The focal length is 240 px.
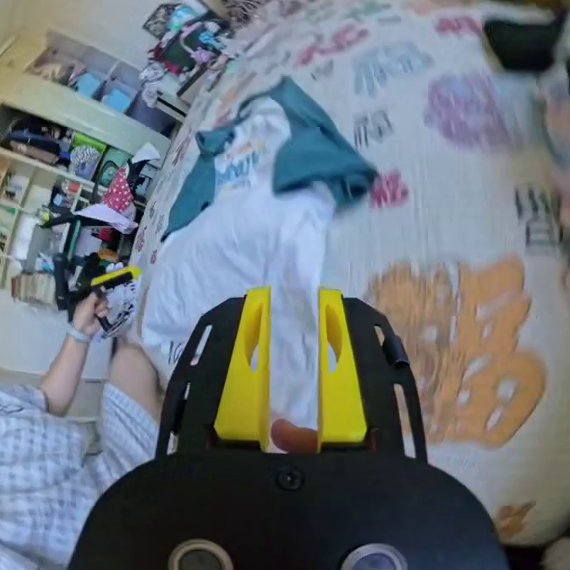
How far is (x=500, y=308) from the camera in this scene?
142mm

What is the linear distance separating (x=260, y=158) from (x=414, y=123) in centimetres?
25.7

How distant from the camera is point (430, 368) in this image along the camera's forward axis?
16.8cm

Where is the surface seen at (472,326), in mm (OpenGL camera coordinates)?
(151, -32, -154)

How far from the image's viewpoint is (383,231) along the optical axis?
226 millimetres

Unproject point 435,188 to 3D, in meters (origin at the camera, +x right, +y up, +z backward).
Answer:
(0.148, 0.098, -0.198)

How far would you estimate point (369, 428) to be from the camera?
5.7 cm

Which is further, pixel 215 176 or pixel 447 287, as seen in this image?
pixel 215 176

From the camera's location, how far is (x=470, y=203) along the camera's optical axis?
17.3 centimetres

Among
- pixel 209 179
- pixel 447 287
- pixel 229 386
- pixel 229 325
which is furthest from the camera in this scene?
pixel 209 179

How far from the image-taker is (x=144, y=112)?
2077 millimetres

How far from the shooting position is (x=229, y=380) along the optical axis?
2.86 inches

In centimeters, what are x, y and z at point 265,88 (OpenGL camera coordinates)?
(-5.3, 48.8, -47.8)

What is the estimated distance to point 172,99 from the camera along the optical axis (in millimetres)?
1524

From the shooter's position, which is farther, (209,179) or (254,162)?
(209,179)

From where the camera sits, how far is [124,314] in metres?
0.663

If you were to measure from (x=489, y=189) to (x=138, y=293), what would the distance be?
2.847 ft

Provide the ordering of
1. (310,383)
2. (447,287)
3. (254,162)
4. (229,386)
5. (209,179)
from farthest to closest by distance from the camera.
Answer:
(209,179)
(254,162)
(310,383)
(447,287)
(229,386)

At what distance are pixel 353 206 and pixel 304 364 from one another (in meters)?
0.184

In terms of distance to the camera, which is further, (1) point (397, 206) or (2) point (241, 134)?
(2) point (241, 134)

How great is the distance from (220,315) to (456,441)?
204 millimetres

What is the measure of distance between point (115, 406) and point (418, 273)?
0.660 metres

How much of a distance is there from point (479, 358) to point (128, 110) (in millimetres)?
3294
